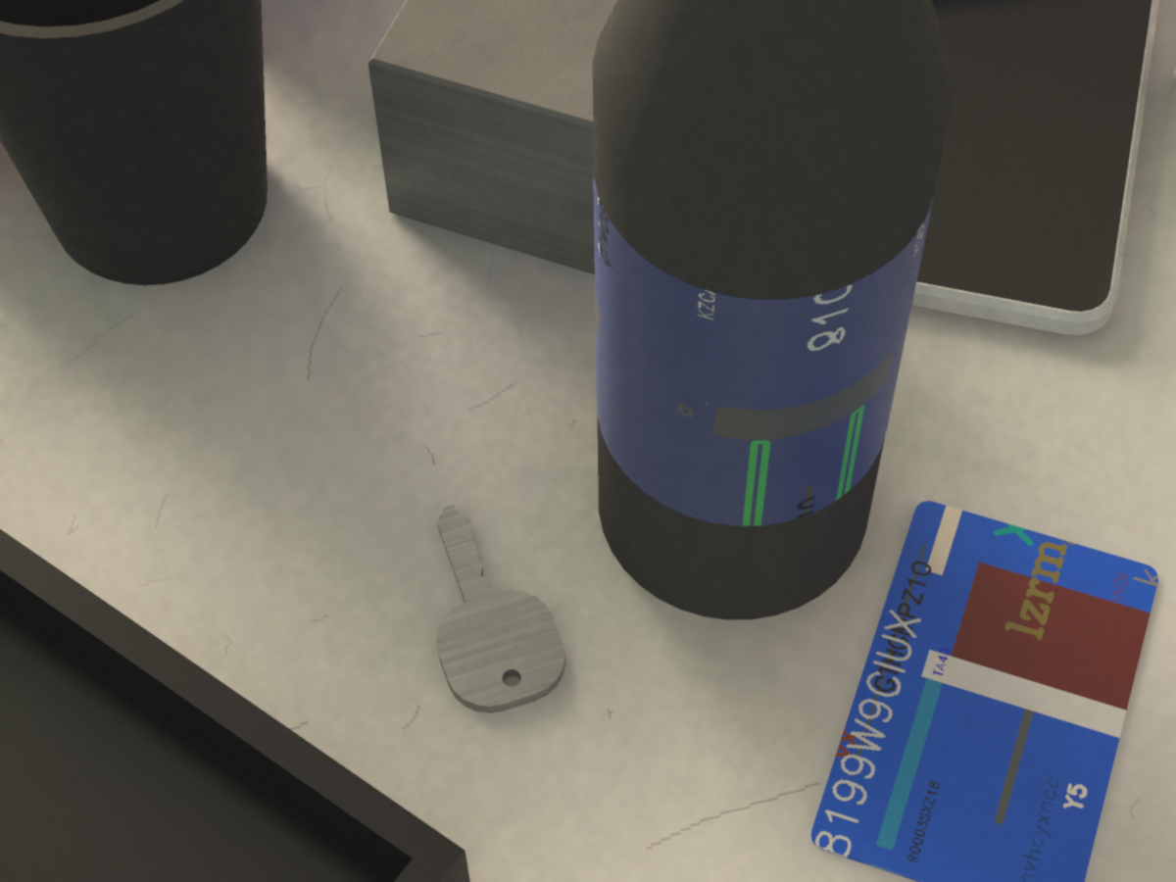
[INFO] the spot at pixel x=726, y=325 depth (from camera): 36.0 centimetres
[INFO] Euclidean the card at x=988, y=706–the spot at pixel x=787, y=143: 15.9 centimetres
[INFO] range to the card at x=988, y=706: 43.6 centimetres
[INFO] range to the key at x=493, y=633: 44.4 centimetres
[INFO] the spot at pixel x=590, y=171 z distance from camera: 46.7 centimetres
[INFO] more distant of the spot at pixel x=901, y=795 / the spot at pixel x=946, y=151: the spot at pixel x=946, y=151
